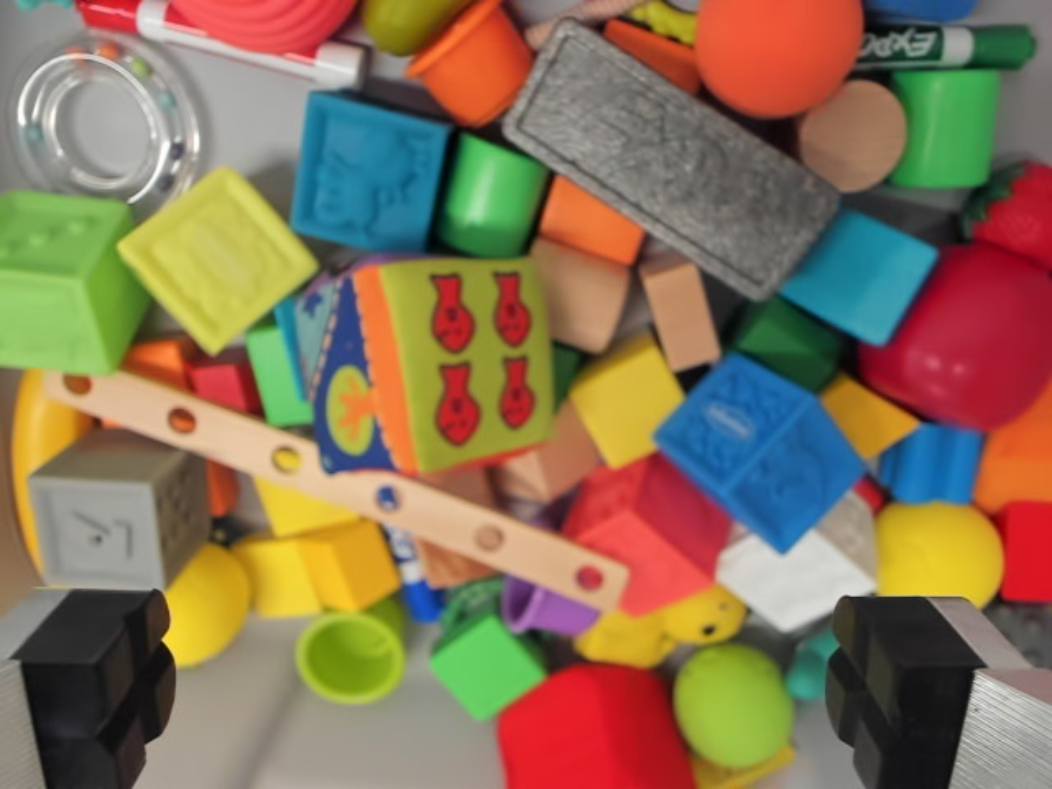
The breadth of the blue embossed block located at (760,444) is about 8 cm.
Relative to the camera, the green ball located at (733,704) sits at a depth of 42 cm.
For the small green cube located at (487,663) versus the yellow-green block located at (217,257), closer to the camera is the yellow-green block.
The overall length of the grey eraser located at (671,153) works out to 13 cm.
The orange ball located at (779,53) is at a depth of 30 cm.
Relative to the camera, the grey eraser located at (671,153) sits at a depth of 32 cm.
